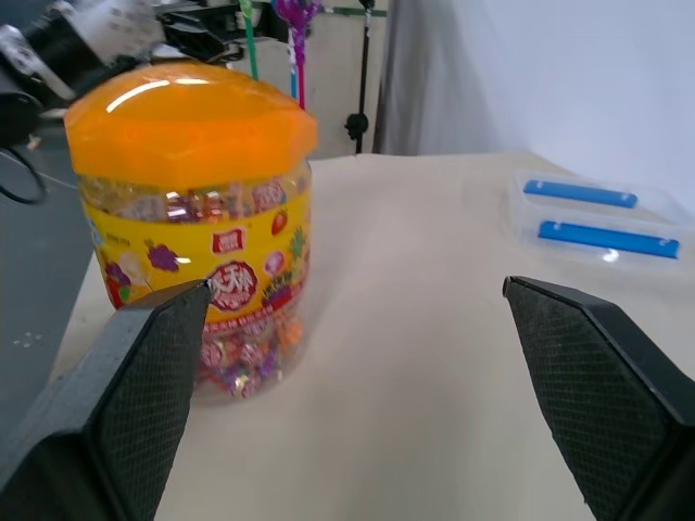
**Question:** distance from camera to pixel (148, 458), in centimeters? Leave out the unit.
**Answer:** 6.7

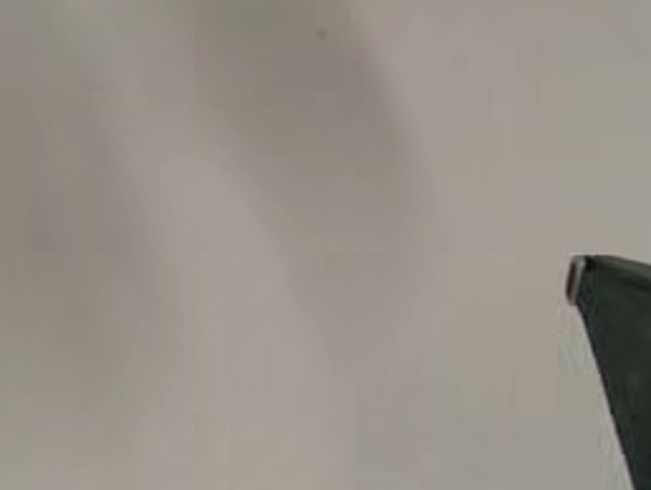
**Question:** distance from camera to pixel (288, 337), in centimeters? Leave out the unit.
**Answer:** 15.0

